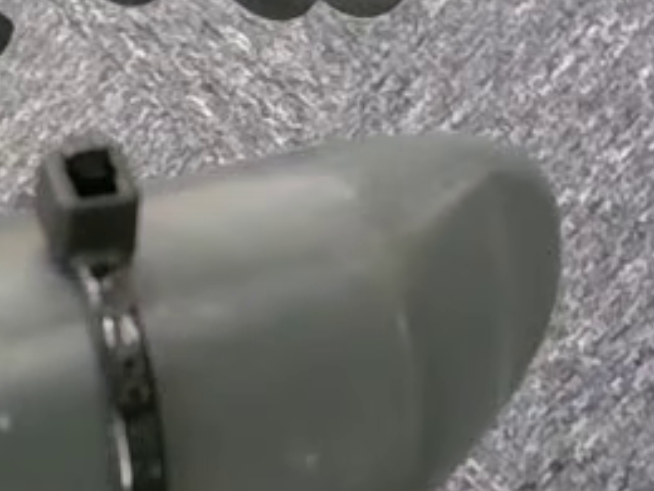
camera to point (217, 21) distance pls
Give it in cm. Close to 78.8 cm.
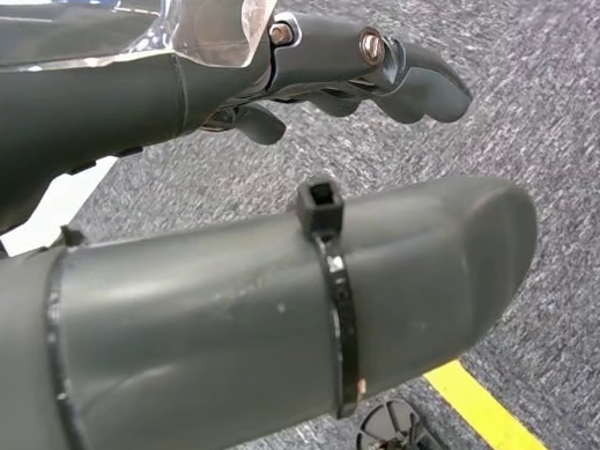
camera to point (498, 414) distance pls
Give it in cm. Close to 55.3 cm.
